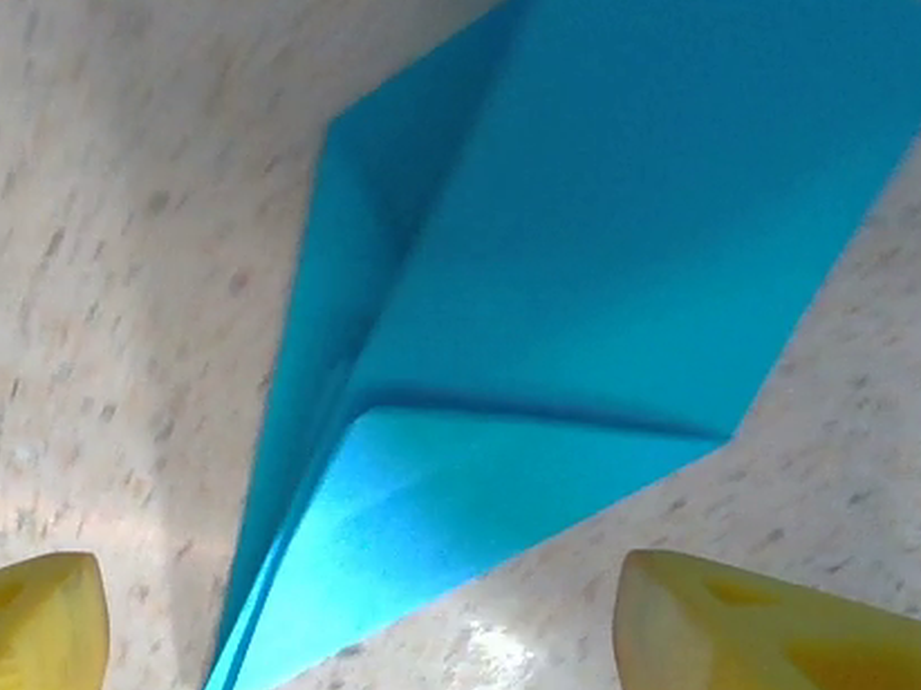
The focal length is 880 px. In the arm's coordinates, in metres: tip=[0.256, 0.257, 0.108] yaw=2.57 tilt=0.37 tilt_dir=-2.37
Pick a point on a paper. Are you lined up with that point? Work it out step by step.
Paper: pixel (577, 229)
Going straight down, the gripper lands at: (322, 404)
Offset right in the picture ≈ 0.047 m
Offset up in the picture ≈ 0.035 m
Picture right, in the arm's axes = (cos(yaw), sin(yaw)) = (cos(2.57), sin(2.57)) = (-0.841, 0.541)
Picture up, in the arm's axes = (-sin(yaw), cos(yaw)) = (-0.541, -0.841)
Move = offset right × picture right + offset up × picture up = 0.047 × (-0.841, 0.541) + 0.035 × (-0.541, -0.841) = (-0.058, -0.004) m
Target = tip + move = (0.256, 0.257) + (-0.058, -0.004) = (0.198, 0.253) m
Distance to move = √((-0.058)² + (-0.004)²) = 0.058 m
Lined up (within 0.02 m)? 0.058 ≥ 0.02, so no
